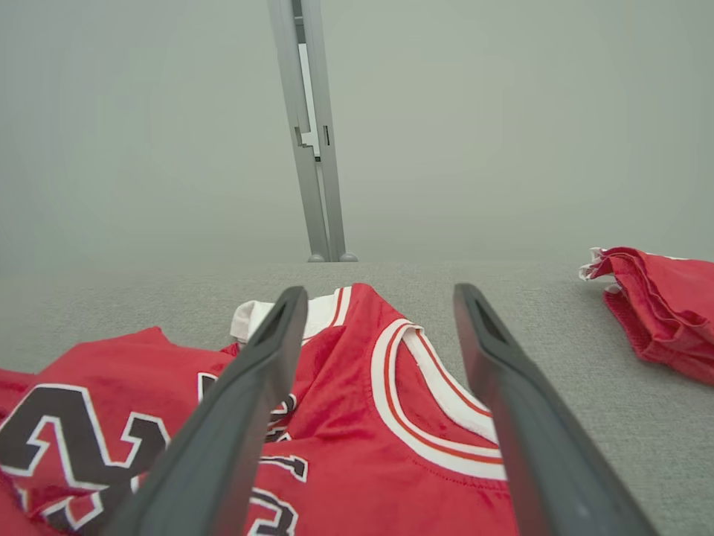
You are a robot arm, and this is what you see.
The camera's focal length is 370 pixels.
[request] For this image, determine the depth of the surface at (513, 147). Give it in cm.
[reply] I'd estimate 65.7 cm.
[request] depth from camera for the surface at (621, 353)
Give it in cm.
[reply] Estimated at 28.1 cm.
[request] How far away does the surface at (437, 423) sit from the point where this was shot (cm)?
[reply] The camera is 23.1 cm from the surface at (437, 423).
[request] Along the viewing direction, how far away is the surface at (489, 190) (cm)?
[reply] Roughly 69.7 cm from the viewpoint.
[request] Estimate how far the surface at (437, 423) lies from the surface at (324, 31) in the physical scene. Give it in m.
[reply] Estimated: 0.638 m.
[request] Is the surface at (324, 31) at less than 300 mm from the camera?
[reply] No.
